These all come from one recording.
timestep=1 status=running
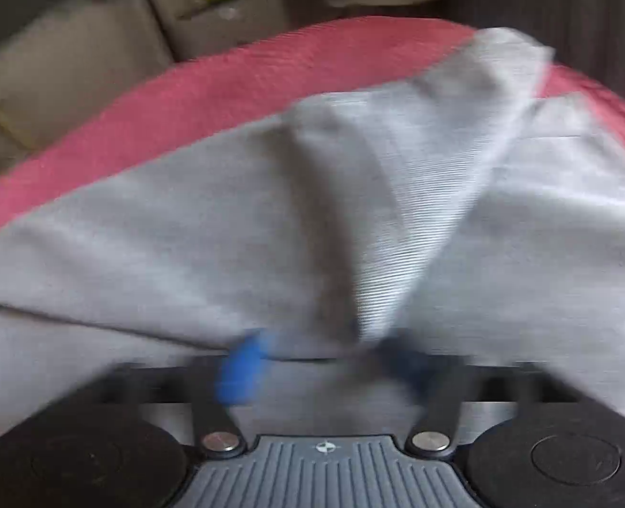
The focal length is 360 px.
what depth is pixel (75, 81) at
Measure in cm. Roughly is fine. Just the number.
149
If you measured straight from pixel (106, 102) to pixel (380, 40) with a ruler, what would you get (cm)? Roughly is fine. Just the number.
182
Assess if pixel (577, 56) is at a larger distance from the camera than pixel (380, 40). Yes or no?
yes
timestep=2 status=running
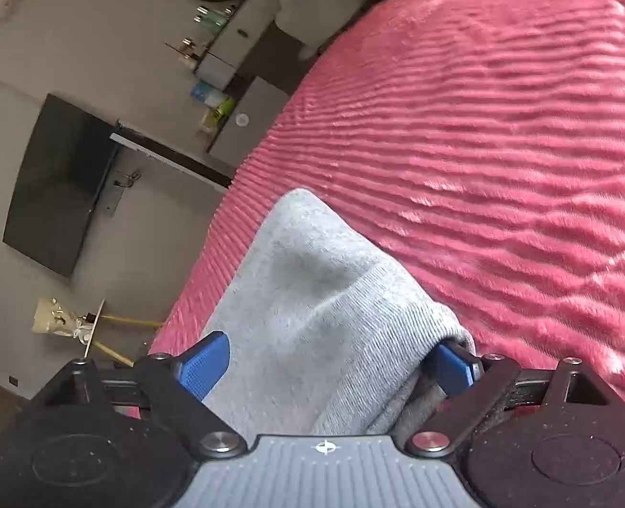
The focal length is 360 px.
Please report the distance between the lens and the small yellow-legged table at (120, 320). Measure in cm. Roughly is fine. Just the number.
209
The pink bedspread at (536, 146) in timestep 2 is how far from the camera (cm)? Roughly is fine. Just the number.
16
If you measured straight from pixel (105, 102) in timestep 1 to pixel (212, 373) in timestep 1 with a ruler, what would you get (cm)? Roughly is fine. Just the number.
211
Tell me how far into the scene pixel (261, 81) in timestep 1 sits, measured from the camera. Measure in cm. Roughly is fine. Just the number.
41
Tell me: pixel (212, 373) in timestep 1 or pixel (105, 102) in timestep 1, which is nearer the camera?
pixel (212, 373) in timestep 1
